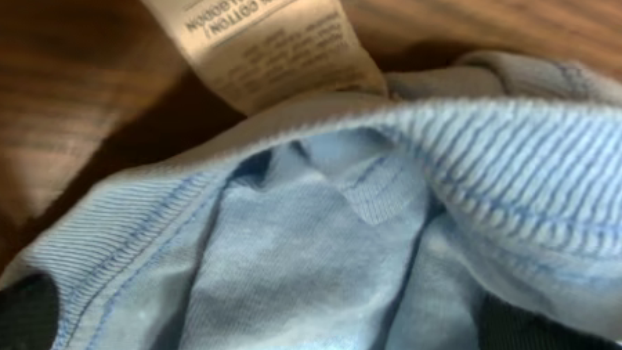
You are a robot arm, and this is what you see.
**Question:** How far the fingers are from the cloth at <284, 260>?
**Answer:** 1.0 centimeters

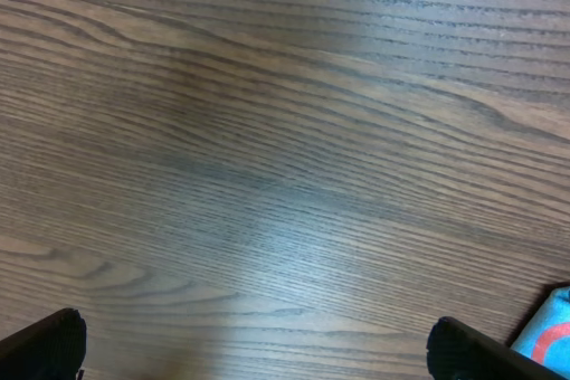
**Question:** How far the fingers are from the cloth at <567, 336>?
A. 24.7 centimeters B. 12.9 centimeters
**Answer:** A.

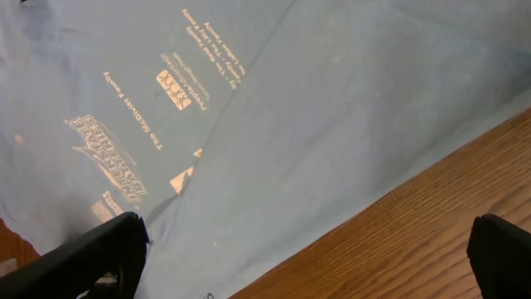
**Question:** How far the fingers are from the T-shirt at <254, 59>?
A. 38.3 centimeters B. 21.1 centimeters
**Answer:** B.

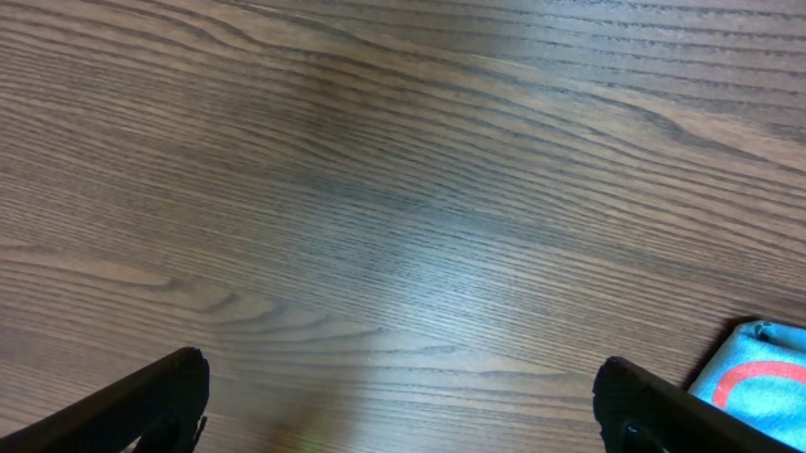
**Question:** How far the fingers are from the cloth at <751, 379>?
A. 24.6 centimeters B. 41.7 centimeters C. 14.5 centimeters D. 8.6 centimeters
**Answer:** A.

